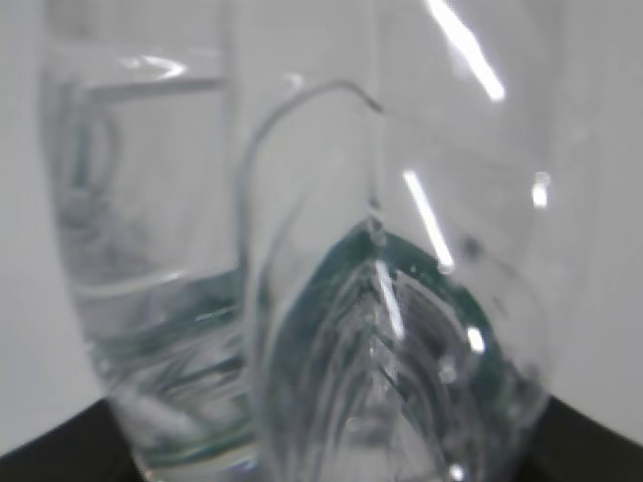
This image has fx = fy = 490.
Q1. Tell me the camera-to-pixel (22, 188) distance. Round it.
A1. Around 29 centimeters

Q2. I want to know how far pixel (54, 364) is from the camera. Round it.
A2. Around 33 centimeters

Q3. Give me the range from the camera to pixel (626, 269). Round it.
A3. Around 28 centimeters

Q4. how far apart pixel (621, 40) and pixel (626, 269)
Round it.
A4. Around 13 centimeters

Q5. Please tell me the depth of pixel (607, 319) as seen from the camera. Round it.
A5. Around 28 centimeters

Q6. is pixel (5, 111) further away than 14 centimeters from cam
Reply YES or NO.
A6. YES

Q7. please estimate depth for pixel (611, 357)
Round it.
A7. Around 27 centimeters

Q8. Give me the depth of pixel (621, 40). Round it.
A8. Around 29 centimeters

